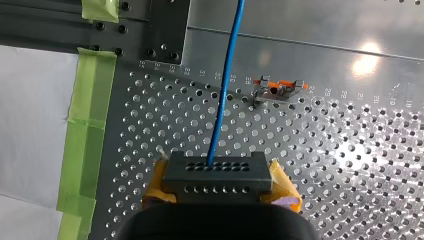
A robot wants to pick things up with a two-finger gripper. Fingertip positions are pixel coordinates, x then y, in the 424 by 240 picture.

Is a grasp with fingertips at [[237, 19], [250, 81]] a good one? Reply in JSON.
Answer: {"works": false, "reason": "finger_hits_object"}

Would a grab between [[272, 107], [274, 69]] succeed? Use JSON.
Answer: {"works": true}

